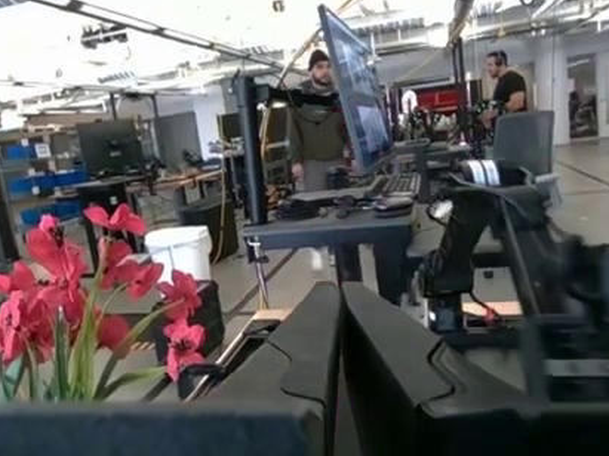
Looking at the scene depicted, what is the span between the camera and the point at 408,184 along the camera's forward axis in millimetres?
1449

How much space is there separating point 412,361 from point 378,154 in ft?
4.371

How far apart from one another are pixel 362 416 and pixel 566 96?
592.8cm

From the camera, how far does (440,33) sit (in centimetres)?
502.1

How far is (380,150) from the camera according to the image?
4.630ft

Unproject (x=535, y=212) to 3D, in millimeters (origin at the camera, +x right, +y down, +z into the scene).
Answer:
(235, -16, 492)

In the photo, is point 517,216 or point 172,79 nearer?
point 517,216

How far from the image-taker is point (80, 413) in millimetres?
34

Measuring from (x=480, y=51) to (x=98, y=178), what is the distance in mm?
4028

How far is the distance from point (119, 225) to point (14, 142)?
5.385 metres

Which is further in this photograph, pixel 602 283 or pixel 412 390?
pixel 602 283

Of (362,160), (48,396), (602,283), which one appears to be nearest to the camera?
(48,396)

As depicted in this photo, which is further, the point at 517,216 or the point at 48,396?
the point at 517,216

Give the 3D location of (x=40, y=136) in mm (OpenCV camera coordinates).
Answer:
(-2738, -946, 4879)

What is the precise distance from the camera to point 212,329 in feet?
9.323

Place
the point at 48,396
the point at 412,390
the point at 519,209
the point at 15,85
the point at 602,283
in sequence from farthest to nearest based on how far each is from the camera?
the point at 15,85
the point at 519,209
the point at 602,283
the point at 48,396
the point at 412,390

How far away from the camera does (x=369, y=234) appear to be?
3.857 ft

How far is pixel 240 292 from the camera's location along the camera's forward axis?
3.687 m

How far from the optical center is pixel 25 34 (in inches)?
182.79

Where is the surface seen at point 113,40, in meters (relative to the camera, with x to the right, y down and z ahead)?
(-1.944, -1.904, 4.774)

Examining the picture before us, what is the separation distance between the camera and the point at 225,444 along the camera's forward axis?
0.035 m

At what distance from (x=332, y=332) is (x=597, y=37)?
242.79 inches

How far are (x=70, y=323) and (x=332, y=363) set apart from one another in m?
0.262
